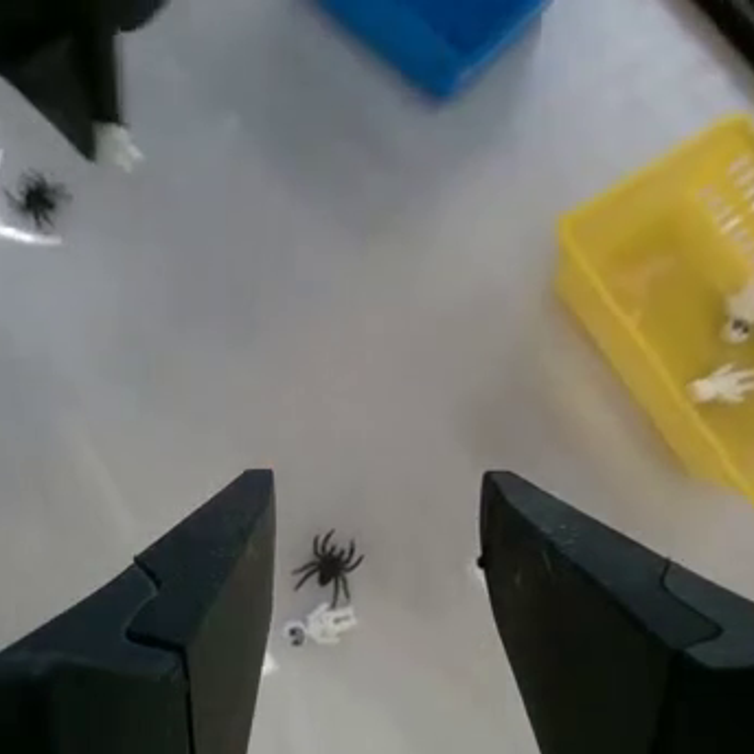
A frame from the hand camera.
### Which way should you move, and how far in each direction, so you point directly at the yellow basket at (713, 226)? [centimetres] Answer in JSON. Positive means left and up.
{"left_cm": -19.1, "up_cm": 0.7}

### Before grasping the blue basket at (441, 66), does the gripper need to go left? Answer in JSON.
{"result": false}

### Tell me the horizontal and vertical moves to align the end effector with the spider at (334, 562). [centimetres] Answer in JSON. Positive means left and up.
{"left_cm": 0.7, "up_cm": -14.1}

